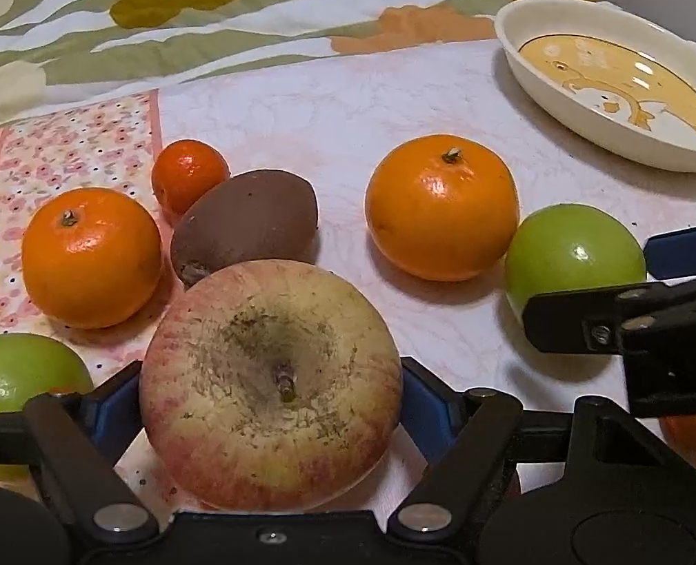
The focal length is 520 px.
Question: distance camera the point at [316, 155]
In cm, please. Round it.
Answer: 26 centimeters

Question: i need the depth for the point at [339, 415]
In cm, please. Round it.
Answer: 12 centimeters

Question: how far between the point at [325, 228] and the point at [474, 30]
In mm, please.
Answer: 637 millimeters

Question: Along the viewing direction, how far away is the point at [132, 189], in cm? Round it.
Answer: 24 centimeters

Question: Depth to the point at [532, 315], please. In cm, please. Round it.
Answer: 16 centimeters

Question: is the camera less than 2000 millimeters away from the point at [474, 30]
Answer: yes

